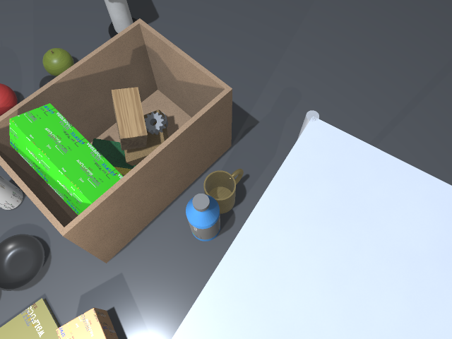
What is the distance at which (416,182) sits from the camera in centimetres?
23.5

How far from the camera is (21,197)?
2.642ft

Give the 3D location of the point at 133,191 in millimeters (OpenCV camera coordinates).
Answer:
(-162, 39, 636)

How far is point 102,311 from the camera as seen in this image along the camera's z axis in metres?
0.682

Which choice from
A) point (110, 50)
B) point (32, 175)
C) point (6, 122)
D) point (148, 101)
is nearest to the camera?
point (6, 122)

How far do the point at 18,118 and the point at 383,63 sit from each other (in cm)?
87.7

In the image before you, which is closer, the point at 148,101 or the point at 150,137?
the point at 150,137

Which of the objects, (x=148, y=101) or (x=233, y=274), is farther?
(x=148, y=101)

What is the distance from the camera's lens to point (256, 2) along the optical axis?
42.28 inches

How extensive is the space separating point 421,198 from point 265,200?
0.099 m

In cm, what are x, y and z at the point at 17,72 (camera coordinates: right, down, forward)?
(-55.5, -25.8, 96.6)

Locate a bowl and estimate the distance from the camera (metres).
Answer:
[20,261], 0.752 metres

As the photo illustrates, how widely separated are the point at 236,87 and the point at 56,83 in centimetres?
43.4

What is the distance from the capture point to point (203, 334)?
0.648ft

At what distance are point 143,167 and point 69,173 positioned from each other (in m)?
0.117

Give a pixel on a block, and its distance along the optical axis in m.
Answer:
(129, 118), 0.688 m

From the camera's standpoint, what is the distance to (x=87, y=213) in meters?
0.570

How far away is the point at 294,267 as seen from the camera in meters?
0.212

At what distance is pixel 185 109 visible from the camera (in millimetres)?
892
